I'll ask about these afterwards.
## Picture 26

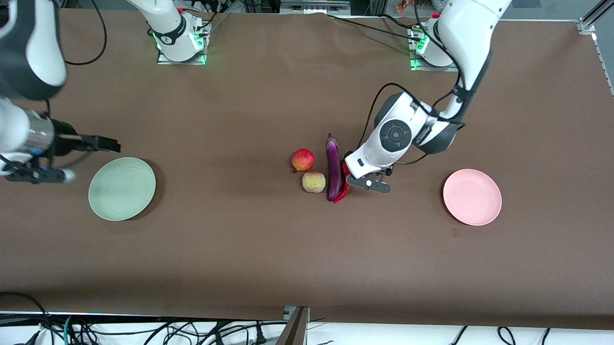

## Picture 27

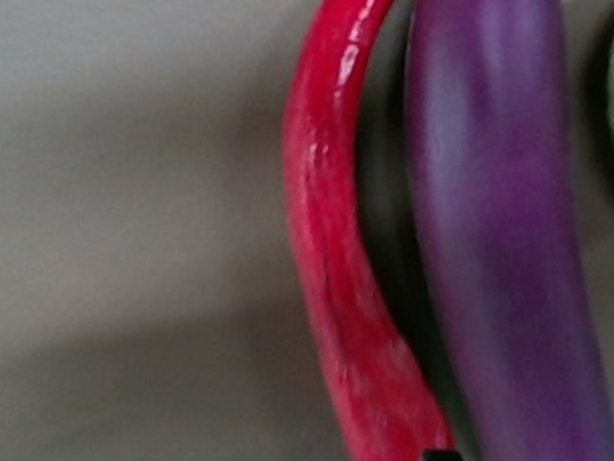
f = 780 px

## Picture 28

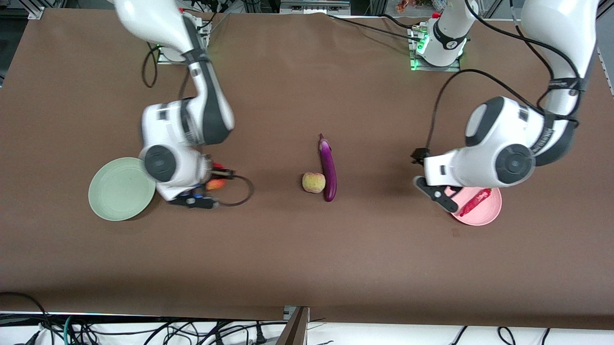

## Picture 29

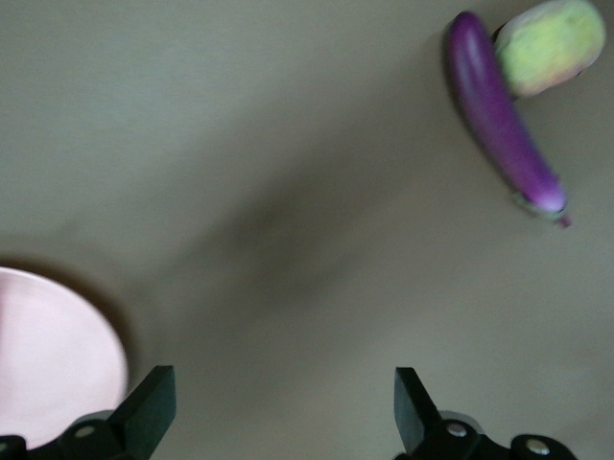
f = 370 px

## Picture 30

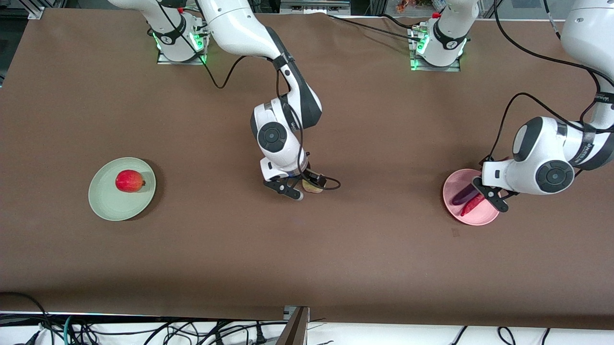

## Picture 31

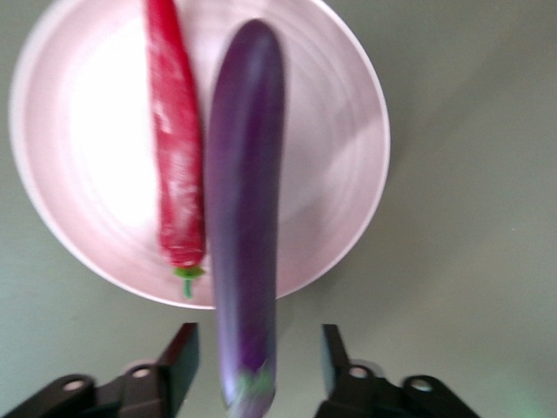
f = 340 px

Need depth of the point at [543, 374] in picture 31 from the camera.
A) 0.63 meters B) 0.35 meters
B)
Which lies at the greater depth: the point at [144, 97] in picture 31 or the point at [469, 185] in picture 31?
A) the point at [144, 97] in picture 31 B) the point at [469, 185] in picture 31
B)
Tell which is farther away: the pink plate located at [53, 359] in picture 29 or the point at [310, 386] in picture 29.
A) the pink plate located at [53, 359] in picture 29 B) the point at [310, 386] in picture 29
B)
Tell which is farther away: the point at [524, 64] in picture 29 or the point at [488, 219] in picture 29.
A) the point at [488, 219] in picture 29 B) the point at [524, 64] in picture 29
A)
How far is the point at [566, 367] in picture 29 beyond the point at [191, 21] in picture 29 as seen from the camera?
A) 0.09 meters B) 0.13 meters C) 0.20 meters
C)
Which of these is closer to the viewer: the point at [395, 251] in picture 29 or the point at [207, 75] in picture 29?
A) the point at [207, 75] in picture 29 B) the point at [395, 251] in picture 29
A)
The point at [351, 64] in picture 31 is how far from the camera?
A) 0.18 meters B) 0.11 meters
A)
